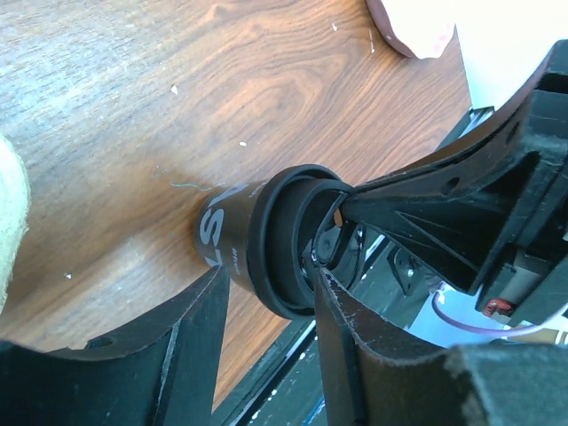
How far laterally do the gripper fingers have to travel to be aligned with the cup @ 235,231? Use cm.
Left 2.1 centimeters.

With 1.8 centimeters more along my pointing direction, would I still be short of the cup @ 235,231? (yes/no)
Yes.

